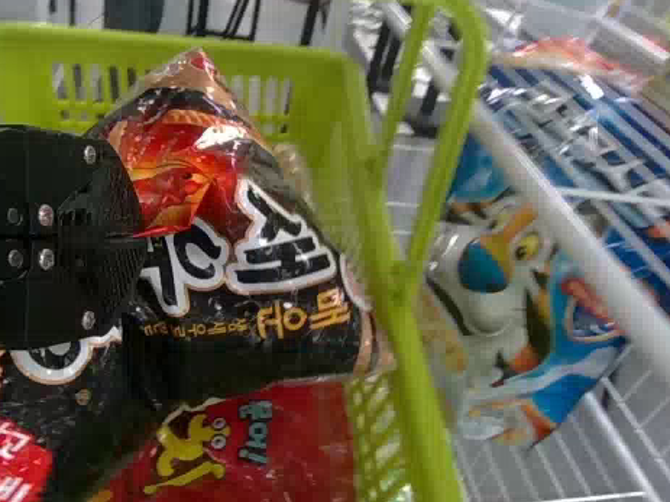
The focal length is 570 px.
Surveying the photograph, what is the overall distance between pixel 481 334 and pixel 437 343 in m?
0.045

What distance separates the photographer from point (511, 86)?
0.467m

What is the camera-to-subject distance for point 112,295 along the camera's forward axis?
0.500ft

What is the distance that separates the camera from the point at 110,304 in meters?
0.152

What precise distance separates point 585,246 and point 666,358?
45 mm

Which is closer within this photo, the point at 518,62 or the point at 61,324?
the point at 61,324

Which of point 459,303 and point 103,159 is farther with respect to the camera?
point 459,303

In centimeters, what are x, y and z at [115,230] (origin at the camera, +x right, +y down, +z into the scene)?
(-5.9, -0.5, 15.3)

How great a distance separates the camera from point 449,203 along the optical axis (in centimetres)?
50.4

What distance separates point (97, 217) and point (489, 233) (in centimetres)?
36.5

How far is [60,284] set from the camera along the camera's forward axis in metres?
0.133

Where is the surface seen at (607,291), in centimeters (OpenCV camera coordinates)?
(8.5, 1.3, 17.7)

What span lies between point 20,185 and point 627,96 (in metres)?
0.434

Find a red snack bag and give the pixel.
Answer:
[258, 454]

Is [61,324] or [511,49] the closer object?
[61,324]

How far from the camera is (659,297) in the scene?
1.183 feet

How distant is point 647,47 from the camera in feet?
1.543

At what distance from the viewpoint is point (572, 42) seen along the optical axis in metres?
0.510
